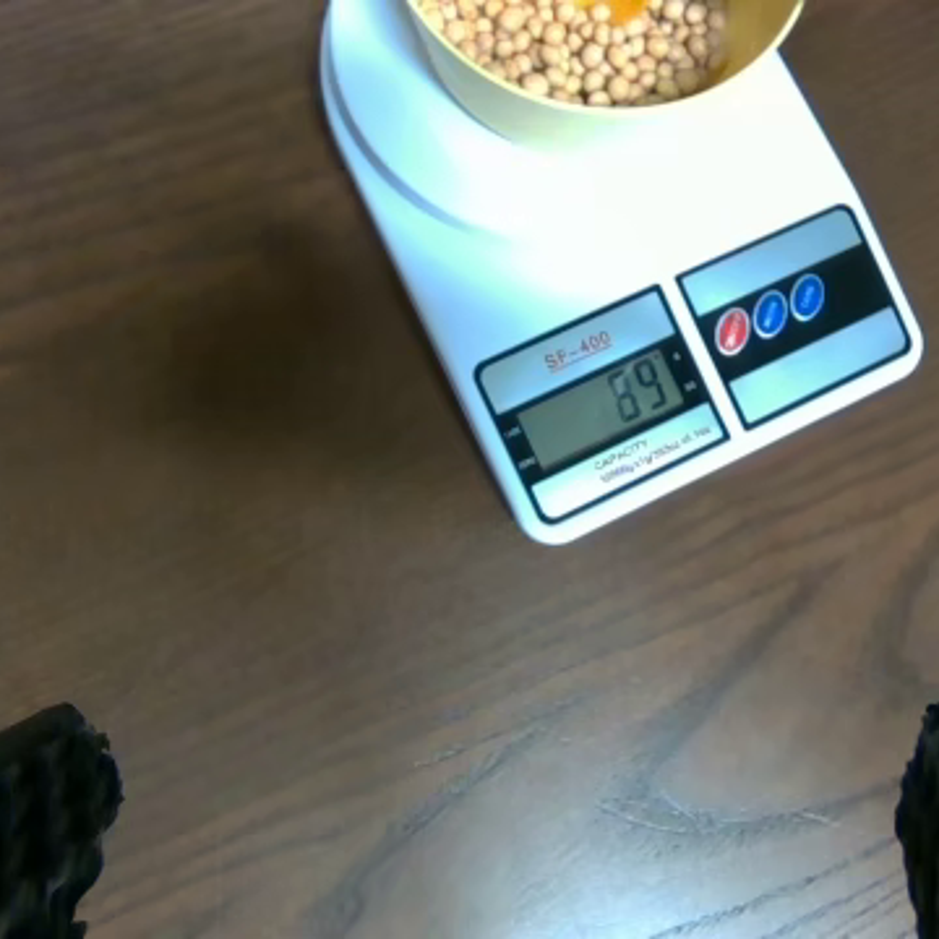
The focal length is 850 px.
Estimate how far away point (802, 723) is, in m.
0.276
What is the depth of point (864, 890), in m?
0.268
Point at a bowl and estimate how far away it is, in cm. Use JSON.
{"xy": [543, 121], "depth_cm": 22.2}
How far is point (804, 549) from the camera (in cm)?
28.6
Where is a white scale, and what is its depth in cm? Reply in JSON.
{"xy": [648, 275], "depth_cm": 27.3}
